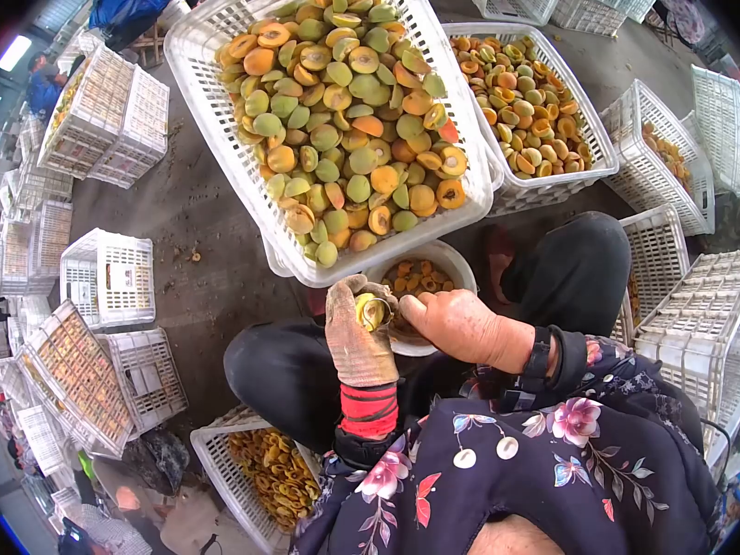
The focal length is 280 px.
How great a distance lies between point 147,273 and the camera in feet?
2.906

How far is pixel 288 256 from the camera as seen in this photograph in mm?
439

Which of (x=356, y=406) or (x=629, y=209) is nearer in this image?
(x=356, y=406)

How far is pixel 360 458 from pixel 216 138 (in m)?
0.468

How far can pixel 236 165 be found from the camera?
1.198 feet

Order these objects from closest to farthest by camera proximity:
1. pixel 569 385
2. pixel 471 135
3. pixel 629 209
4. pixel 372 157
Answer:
pixel 569 385 < pixel 471 135 < pixel 372 157 < pixel 629 209

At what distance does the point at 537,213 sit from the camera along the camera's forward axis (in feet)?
2.537

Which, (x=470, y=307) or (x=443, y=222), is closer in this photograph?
(x=470, y=307)

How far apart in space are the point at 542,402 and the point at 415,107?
45.7 centimetres

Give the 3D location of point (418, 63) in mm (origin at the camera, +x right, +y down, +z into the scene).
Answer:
(70, -313, 324)

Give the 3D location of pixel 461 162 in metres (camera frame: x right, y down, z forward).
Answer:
(0.150, -0.191, 0.426)

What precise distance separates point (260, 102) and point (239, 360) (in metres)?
0.381

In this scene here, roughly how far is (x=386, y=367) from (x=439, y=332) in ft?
0.240

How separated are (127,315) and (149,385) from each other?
0.264 metres

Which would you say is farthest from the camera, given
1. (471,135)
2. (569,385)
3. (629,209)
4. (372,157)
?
(629,209)

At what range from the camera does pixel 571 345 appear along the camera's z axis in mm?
257

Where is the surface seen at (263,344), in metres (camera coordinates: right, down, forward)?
(-0.149, 0.092, 0.369)

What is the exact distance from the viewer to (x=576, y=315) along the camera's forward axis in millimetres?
318

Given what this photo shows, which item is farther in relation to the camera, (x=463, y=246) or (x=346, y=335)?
(x=463, y=246)

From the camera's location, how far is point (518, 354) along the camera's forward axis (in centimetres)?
28.2

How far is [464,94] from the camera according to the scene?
0.331 meters

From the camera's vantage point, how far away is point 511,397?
0.278m

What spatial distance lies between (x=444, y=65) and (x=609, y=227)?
0.326 meters
